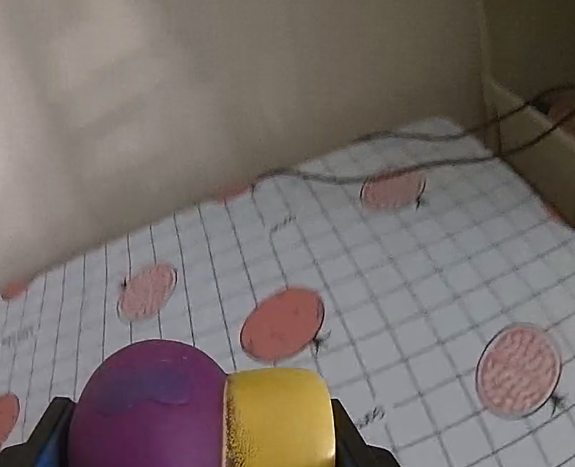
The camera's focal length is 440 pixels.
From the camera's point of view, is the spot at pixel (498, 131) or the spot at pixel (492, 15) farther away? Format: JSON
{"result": "spot at pixel (498, 131)"}

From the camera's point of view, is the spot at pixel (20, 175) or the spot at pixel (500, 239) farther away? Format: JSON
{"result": "spot at pixel (20, 175)"}

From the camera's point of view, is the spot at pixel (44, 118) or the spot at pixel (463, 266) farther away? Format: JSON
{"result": "spot at pixel (44, 118)"}

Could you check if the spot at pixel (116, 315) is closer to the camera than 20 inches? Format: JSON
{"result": true}

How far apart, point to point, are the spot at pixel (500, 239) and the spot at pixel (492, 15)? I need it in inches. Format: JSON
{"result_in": 12.1}

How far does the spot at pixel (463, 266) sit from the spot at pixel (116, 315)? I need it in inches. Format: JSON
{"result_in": 12.3}

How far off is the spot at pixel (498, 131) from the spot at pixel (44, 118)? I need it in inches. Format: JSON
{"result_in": 21.9}

